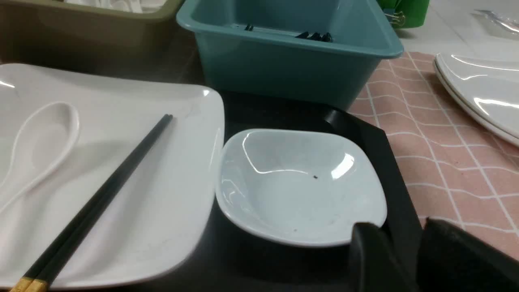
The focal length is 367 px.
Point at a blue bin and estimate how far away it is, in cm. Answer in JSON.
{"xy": [284, 64], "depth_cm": 36.4}
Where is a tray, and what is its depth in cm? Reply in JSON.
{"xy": [391, 162], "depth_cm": 31.8}
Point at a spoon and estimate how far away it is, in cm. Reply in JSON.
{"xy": [44, 129], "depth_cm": 34.7}
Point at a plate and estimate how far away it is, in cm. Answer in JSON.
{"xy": [169, 195], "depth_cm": 29.4}
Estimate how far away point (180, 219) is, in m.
0.276
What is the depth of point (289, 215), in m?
0.286
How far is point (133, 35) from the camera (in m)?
0.373
